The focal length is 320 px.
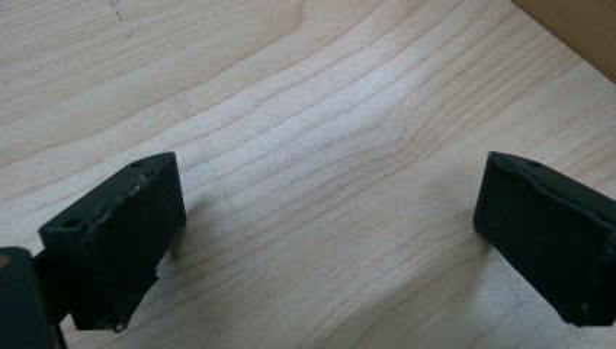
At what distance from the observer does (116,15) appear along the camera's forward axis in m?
0.126

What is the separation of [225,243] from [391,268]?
0.048 metres

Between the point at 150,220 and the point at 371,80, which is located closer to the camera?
the point at 150,220

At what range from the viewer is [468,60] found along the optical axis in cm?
12.0

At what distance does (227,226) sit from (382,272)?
0.155 ft

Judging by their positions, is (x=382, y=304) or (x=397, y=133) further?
(x=397, y=133)

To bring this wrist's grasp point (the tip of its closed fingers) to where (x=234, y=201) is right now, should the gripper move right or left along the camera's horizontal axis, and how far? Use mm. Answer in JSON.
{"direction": "left", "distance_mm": 33}

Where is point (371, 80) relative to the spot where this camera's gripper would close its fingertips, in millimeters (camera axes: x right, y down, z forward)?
(13, -41, 3)

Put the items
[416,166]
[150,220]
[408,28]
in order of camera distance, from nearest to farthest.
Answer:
1. [150,220]
2. [416,166]
3. [408,28]

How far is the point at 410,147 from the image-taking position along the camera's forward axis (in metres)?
0.105

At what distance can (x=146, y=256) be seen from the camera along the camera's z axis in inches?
2.77

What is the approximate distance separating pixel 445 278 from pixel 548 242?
1.20 inches

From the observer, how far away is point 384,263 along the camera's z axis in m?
0.090

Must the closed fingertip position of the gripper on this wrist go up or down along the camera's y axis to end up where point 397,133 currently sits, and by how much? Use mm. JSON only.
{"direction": "up", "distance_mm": 21}

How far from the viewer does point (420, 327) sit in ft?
0.275

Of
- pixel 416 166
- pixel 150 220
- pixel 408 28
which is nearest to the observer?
pixel 150 220

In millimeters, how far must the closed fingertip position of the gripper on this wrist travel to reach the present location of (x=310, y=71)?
45

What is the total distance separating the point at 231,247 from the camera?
0.299 feet

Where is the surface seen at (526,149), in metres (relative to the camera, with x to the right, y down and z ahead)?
(0.074, -0.008, 0.105)

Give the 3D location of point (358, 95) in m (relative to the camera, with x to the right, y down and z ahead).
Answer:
(0.018, -0.028, 0.112)

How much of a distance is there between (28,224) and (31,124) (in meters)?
0.036

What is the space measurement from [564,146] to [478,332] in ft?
0.229

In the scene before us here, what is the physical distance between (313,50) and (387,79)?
3.0 centimetres

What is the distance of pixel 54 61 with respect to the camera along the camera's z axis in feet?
0.380

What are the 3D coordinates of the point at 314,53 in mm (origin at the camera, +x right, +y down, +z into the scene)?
(3, -46, 120)

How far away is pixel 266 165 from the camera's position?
0.101 m

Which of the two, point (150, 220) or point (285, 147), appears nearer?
point (150, 220)
